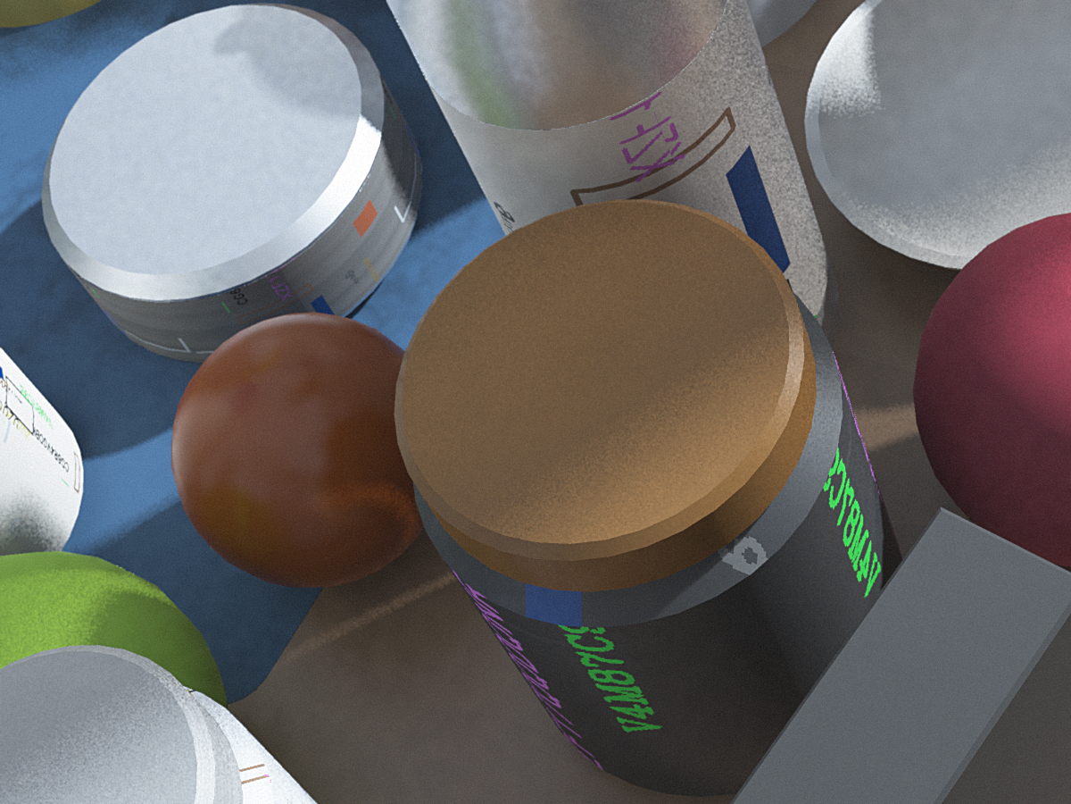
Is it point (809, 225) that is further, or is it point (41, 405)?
point (41, 405)

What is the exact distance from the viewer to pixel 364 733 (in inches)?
18.92

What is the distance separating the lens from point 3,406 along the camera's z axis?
0.496 meters

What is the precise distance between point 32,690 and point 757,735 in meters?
0.135

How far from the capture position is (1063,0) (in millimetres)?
513

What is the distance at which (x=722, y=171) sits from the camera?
0.430m

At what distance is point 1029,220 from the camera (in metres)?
0.495

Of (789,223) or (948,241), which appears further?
(948,241)

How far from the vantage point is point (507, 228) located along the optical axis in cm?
45.1

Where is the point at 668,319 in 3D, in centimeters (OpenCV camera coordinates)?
(2.2, -1.4, 39.0)

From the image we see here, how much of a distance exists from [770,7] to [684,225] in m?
0.155

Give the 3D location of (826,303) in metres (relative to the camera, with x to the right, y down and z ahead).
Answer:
(0.061, -0.021, 0.489)

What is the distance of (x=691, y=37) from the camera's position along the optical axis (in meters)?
0.403

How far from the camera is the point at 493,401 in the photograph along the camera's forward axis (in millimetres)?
391

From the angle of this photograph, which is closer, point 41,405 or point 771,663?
point 771,663

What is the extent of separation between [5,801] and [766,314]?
143mm

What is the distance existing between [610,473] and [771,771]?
5.6 cm
